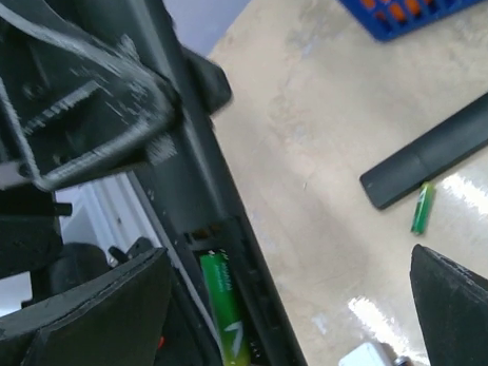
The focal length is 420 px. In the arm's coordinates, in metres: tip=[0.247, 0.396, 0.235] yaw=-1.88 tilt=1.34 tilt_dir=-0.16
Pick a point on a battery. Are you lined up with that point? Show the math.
Battery: at (225, 304)
Spot straight below the gripper: (289, 255)
Gap right in the picture ~ -0.022 m
Gap up in the picture ~ -0.016 m
Picture right, in the arm's axes = (cos(yaw), sin(yaw)) = (cos(-1.88), sin(-1.88)) = (-0.304, -0.953)
Picture up, in the arm's axes = (-sin(yaw), cos(yaw)) = (0.953, -0.304)
Move = gap right * picture right + gap up * picture up = -0.022 * (-0.304, -0.953) + (-0.016) * (0.953, -0.304) = (-0.009, 0.026) m
Goal = tip + move = (0.247, 0.396) + (-0.009, 0.026) = (0.238, 0.422) m
Length of the move = sqrt((-0.009)**2 + 0.026**2) = 0.028 m
Lined up (within 0.02 m)? 0.028 >= 0.02, so no
